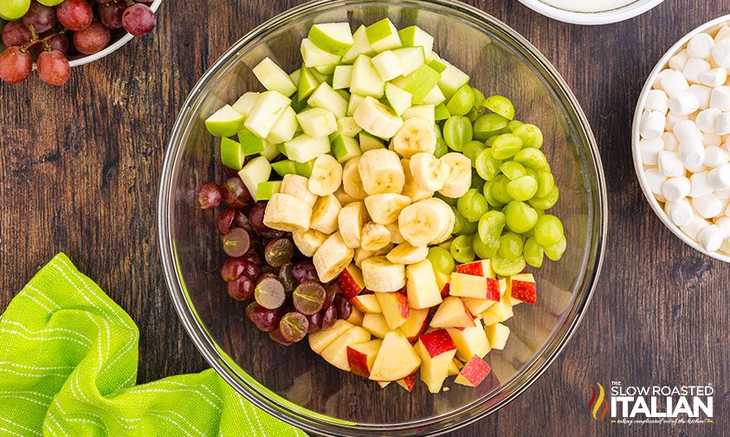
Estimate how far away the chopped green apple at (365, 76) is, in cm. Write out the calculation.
Edge pixels: (364, 55), (364, 96)
Real size ≈ 2.6 cm
Size in the image = 96 - 55 = 41 px
Focal length ≈ 1170 px
Distance from the camera = focal length × real size / size in the image = 1170 × 2.6 / 41 = 74.2 cm
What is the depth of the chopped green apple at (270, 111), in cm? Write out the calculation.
Edge pixels: (279, 93), (252, 132)
Real size ≈ 3.0 cm
Size in the image = √((279 - 252)² + (132 - 93)²) = 47 px
Distance from the camera = focal length × real size / size in the image = 1170 × 3.0 / 47 = 74.7 cm
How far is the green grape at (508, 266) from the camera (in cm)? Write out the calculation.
Edge pixels: (491, 267), (525, 266)
Real size ≈ 2.2 cm
Size in the image = √((525 - 491)² + (267 - 266)²) = 34 px
Distance from the camera = focal length × real size / size in the image = 1170 × 2.2 / 34 = 75.7 cm
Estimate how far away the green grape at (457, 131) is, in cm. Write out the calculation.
Edge pixels: (458, 115), (458, 151)
Real size ≈ 2.3 cm
Size in the image = 151 - 115 = 36 px
Distance from the camera = focal length × real size / size in the image = 1170 × 2.3 / 36 = 74.8 cm
